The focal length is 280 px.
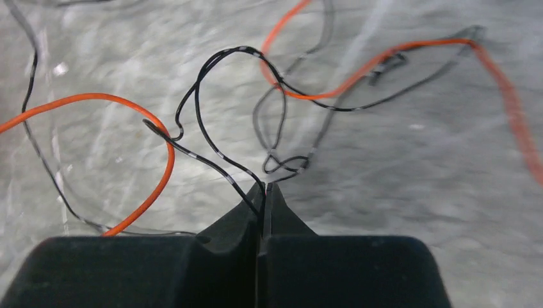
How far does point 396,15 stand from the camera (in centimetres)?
13.2

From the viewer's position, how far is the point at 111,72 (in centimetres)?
15.7

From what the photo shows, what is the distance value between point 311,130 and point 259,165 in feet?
0.119

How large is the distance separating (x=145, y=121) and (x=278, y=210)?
10.7 cm

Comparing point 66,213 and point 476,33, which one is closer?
point 476,33

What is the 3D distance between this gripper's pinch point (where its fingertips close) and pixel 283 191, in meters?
0.018

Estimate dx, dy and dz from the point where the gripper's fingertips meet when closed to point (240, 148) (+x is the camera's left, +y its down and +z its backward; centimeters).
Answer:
(1.5, -2.1, -1.0)

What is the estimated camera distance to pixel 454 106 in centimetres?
13.9

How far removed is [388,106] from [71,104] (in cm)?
18.3

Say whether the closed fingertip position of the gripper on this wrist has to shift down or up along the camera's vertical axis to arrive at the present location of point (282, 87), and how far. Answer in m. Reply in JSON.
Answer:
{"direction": "up", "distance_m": 0.053}

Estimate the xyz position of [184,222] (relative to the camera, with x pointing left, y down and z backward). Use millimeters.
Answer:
(59, 45, -178)

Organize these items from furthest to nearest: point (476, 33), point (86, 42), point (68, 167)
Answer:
point (68, 167), point (86, 42), point (476, 33)

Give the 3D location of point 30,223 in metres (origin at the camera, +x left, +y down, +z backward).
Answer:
(0.174, 0.050, -0.194)

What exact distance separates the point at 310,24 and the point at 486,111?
9.8cm

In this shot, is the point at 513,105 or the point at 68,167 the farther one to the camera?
the point at 68,167

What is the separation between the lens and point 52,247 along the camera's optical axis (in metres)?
0.033

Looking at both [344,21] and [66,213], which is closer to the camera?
[344,21]

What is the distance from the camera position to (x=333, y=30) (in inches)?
5.39

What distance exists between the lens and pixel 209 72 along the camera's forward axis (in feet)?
0.493

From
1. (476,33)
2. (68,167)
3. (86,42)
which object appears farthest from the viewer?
(68,167)

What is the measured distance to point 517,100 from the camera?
13.5 centimetres

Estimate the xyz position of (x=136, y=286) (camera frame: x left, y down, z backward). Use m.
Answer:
(0.015, 0.014, -0.030)

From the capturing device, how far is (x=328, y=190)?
0.524ft

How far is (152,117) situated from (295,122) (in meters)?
0.083

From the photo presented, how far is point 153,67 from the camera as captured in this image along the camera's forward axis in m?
0.153

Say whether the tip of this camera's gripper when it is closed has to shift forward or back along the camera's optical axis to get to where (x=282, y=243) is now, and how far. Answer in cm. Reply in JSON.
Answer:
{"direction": "back", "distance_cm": 11.6}

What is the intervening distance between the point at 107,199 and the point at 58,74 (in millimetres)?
81
